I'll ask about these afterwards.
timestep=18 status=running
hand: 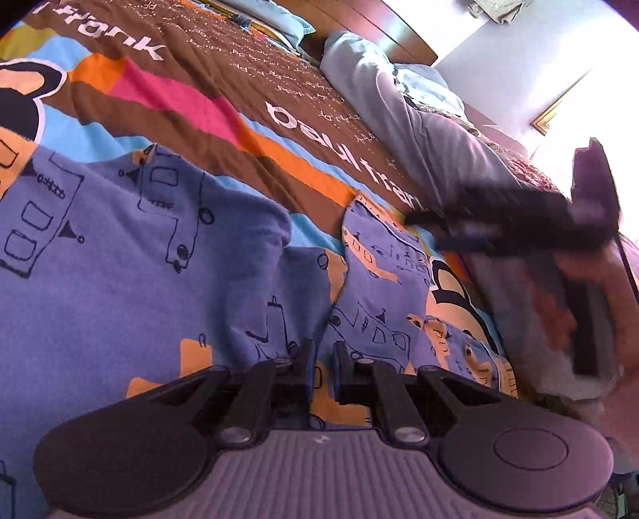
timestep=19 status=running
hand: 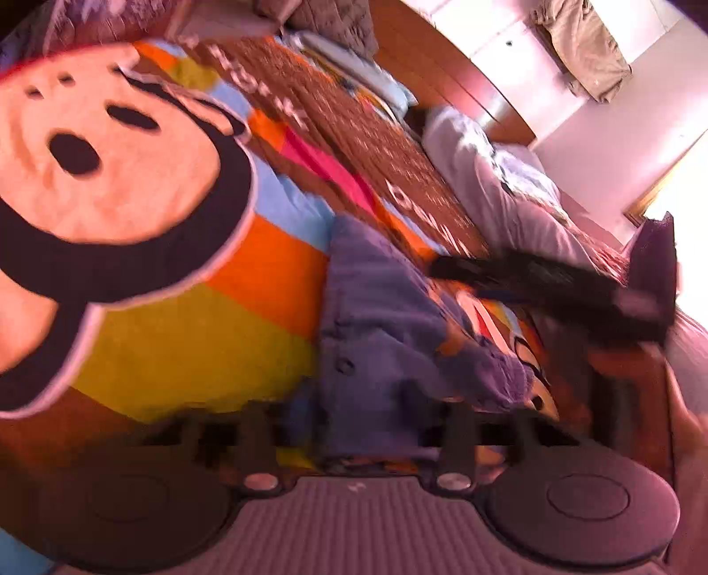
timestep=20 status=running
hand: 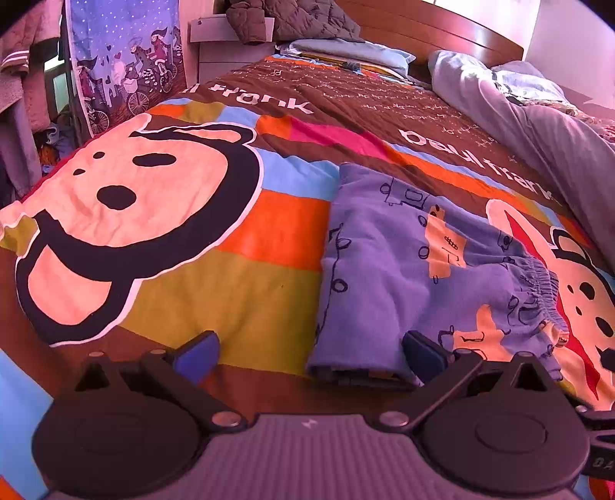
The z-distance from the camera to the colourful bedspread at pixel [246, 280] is 18 centimetres.
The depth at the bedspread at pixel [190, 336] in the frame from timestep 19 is 13 centimetres.
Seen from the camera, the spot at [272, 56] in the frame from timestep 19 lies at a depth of 62 centimetres.
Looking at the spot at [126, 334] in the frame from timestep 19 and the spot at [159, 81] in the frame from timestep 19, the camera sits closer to the spot at [126, 334] in the frame from timestep 19.
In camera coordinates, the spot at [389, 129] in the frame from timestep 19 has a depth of 101 centimetres.
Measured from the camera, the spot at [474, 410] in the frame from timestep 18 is 6 centimetres away.
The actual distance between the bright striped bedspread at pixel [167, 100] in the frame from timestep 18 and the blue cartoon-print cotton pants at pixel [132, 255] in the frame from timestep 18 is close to 20 centimetres.
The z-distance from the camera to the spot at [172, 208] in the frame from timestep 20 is 21 centimetres.
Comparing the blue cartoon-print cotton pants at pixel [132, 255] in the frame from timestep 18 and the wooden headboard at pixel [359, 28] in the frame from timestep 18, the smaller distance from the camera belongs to the blue cartoon-print cotton pants.
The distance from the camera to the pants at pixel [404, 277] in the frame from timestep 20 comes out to 18 centimetres.
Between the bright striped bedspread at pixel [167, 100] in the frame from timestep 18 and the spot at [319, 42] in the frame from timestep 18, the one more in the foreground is the bright striped bedspread at pixel [167, 100] in the frame from timestep 18.
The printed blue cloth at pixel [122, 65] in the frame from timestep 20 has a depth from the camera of 59 centimetres.
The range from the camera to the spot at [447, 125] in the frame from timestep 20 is 63 centimetres.
